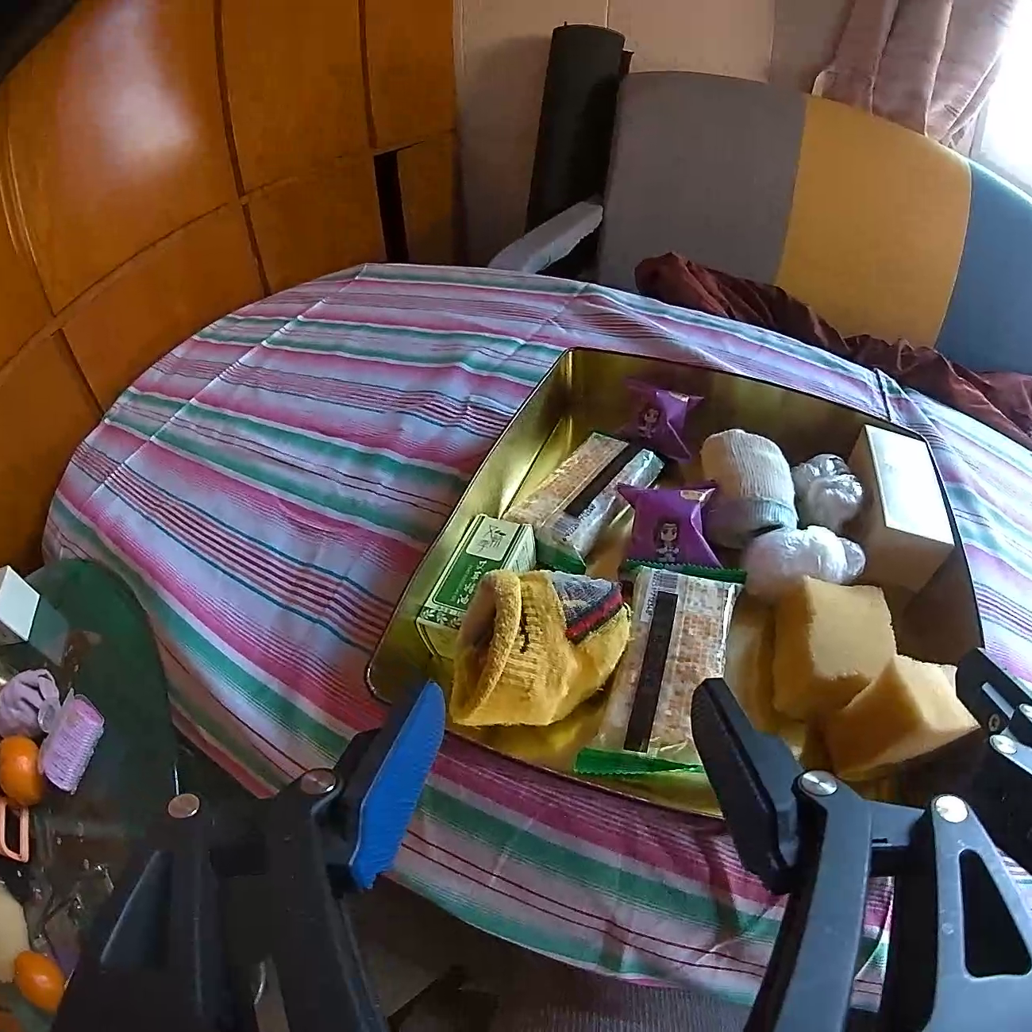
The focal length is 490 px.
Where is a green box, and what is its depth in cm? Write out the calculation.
Position in the image: (490, 542)
Endpoints: (435, 654), (515, 523)
Size in the image = √((515 − 435)² + (654 − 523)²) = 153 px
True size ≈ 7.6 cm
Distance from the camera = focal length × true size / size in the image = 490 × 7.6 / 153 = 24.3 cm
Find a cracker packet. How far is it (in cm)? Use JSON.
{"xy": [575, 503], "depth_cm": 26.9}
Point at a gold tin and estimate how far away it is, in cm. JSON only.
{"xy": [579, 399], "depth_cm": 35.0}
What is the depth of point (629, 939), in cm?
15.6
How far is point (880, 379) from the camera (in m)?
0.414
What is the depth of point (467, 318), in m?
0.457
